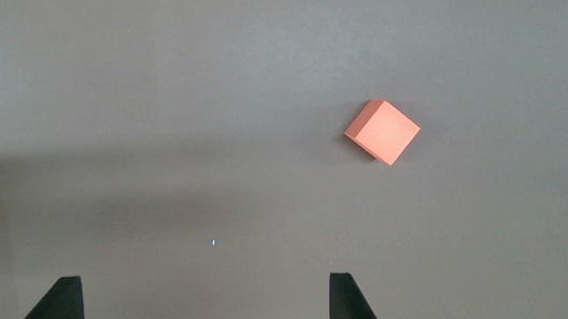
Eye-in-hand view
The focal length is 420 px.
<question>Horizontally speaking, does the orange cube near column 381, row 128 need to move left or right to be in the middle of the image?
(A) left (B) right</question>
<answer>A</answer>
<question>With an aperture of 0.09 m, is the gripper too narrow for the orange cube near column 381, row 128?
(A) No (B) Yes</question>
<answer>A</answer>
